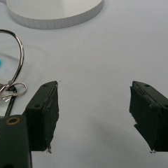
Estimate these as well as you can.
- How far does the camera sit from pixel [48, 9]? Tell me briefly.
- Seen from the camera, pixel [48, 9] lies at a depth of 23.3cm.
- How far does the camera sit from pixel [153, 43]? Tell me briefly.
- Seen from the camera, pixel [153, 43] lies at a depth of 20.0cm.
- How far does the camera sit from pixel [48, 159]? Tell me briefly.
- Seen from the camera, pixel [48, 159] lies at a depth of 12.1cm.
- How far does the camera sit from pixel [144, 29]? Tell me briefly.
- Seen from the camera, pixel [144, 29] lies at a depth of 21.9cm.
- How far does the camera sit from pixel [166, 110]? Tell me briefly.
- Seen from the camera, pixel [166, 110] lies at a depth of 6.7cm.
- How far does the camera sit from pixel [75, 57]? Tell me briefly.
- Seen from the camera, pixel [75, 57] lies at a depth of 18.8cm.
